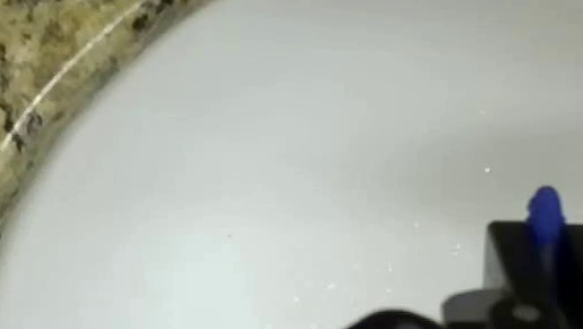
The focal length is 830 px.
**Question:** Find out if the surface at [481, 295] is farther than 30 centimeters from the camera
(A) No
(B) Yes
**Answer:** (A) No

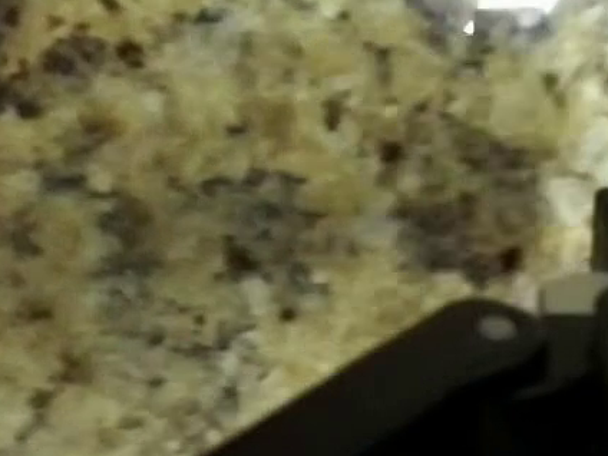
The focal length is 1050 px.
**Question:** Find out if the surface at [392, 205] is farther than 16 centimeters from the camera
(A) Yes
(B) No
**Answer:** (A) Yes

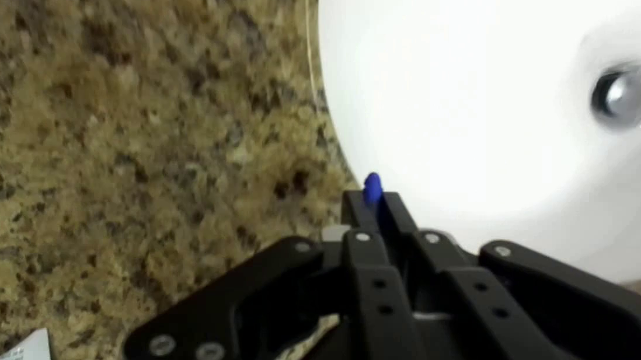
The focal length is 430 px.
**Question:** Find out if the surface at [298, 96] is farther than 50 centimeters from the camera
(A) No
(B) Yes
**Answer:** (A) No

